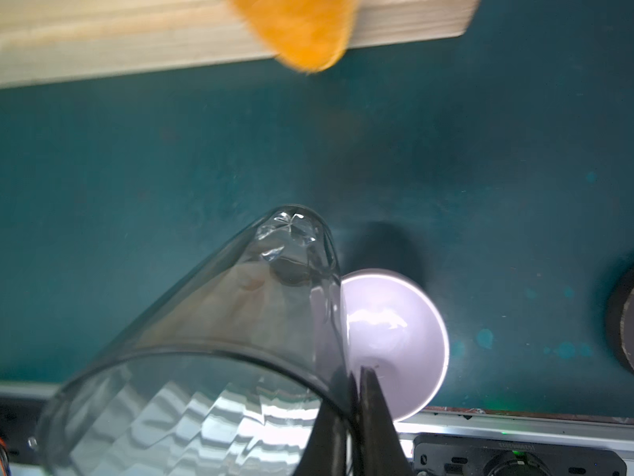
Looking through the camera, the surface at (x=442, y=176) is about 23.9 cm away.
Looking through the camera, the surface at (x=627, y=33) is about 19.6 cm away.
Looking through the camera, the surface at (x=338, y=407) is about 7.8 cm away.
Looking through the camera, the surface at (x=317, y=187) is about 26.7 cm away.
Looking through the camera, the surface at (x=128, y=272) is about 32.4 cm away.
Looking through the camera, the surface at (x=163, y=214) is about 30.8 cm away.
